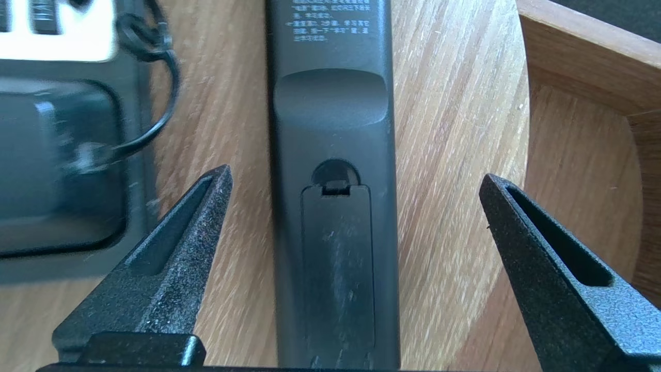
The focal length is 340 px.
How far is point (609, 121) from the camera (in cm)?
25.3
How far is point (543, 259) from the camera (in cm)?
8.2
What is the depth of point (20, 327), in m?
0.14
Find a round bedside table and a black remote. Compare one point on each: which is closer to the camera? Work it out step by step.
Round bedside table: pixel (454, 103), depth ≈ 14.7 cm
Black remote: pixel (330, 129), depth ≈ 11.5 cm
Comparison: 11.5 < 14.7
Closer: black remote
